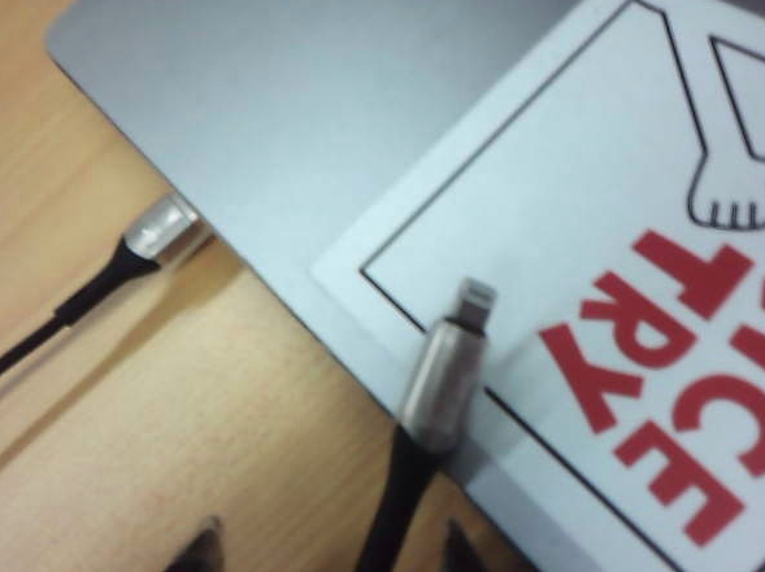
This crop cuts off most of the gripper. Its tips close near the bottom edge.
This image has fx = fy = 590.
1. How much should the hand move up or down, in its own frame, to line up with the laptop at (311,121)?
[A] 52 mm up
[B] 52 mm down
A
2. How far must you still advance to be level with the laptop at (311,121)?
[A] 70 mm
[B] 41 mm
A
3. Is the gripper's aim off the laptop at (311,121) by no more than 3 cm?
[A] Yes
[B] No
B
